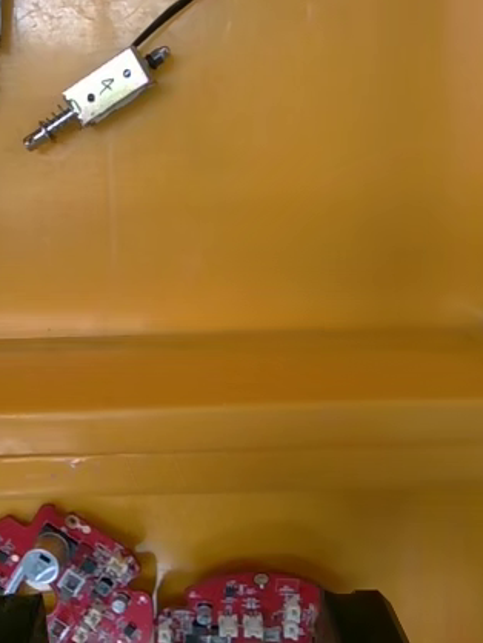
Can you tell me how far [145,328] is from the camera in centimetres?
24.4

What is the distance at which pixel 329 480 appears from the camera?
7.69 inches

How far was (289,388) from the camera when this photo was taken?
0.199 m

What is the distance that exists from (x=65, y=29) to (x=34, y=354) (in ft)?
0.391

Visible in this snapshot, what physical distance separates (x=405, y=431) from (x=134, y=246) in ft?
0.394

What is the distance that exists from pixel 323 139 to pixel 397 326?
81mm

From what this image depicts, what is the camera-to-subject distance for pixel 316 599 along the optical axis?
26.5 cm

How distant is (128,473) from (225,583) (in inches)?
3.99

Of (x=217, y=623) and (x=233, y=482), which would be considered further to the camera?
(x=217, y=623)

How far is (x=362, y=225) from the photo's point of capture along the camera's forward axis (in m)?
0.241

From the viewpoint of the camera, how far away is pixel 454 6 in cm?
22.3

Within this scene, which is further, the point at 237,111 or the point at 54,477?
the point at 237,111

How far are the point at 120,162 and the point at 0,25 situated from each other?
63 mm

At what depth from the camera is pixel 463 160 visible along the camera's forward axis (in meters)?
0.238

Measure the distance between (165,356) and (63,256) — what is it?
0.057 meters

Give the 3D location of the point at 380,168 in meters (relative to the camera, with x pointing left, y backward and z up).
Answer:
(-0.053, -0.236, 0.058)

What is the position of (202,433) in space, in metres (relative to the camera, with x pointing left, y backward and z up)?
(0.012, -0.187, -0.035)

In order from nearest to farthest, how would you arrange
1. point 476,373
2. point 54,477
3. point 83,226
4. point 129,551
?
point 54,477 < point 476,373 < point 83,226 < point 129,551

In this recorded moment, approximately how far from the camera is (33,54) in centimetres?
21.3

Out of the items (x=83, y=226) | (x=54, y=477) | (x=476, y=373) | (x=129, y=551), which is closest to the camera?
(x=54, y=477)

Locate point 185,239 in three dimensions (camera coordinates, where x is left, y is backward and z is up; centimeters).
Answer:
(2.2, -23.6, 3.2)

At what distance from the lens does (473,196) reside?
242 mm
